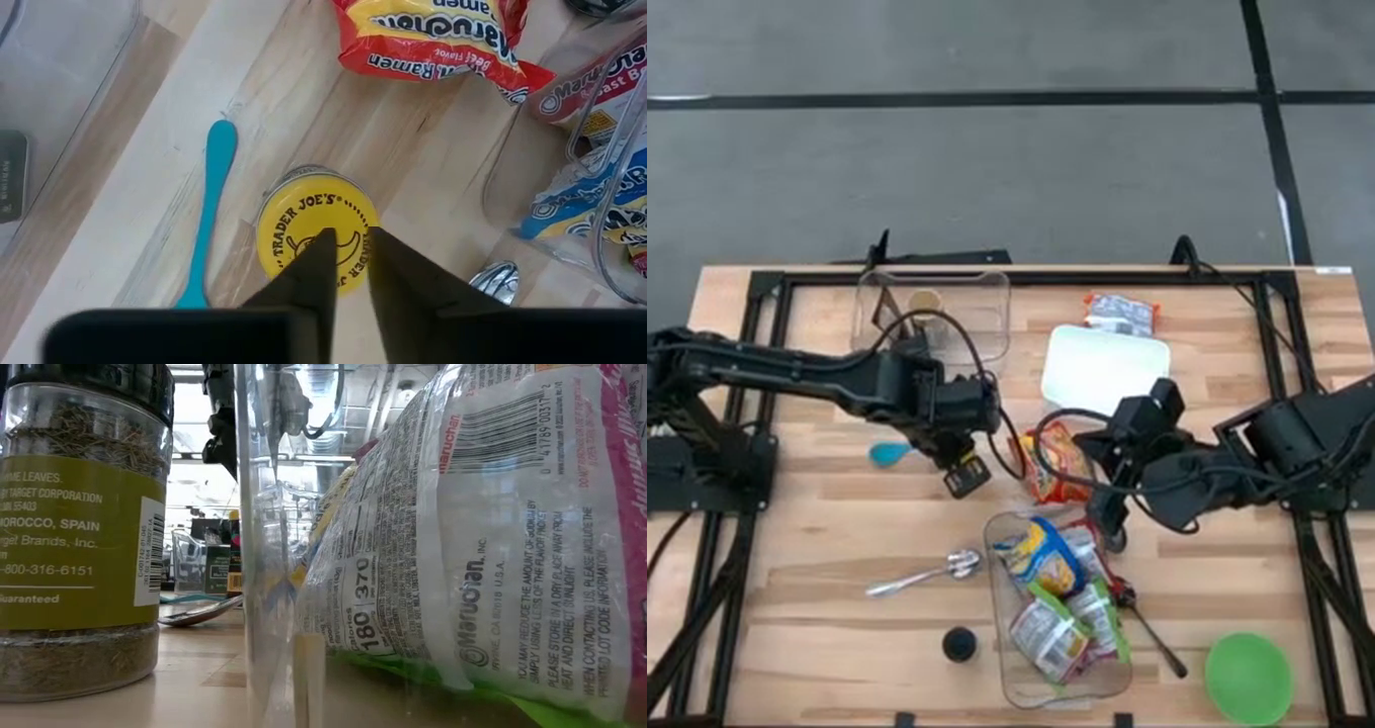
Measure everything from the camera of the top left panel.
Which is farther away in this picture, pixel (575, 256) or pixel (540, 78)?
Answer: Pixel (575, 256) is deeper.
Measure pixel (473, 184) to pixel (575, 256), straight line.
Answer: approx 8.8 cm
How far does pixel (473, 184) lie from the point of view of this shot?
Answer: Pixel (473, 184) sits about 24.0 cm away.
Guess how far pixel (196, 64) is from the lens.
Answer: Estimated at 21.6 cm.
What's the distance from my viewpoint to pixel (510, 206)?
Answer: About 24.3 cm.
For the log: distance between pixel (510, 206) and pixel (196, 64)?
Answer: Roughly 24.5 cm in a straight line.
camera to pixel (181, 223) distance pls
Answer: Somewhere near 22.5 cm.
